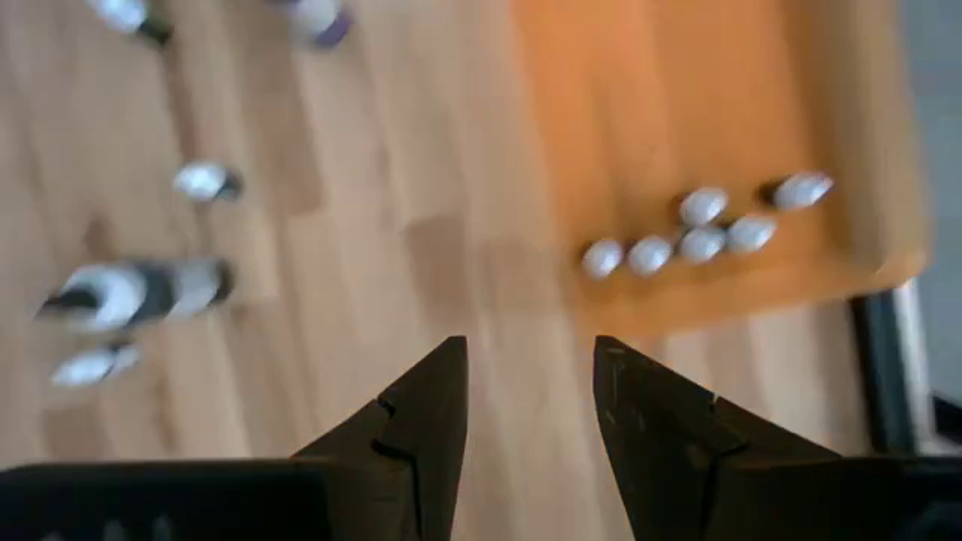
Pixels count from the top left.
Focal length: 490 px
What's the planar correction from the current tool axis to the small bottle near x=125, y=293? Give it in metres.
0.183 to the left, 0.034 down
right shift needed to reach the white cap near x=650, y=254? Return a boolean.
true
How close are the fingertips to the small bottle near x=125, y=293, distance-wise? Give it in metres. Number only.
0.218
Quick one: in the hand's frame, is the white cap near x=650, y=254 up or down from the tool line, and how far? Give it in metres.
0.033 down
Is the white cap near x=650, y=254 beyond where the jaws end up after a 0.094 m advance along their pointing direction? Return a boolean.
true
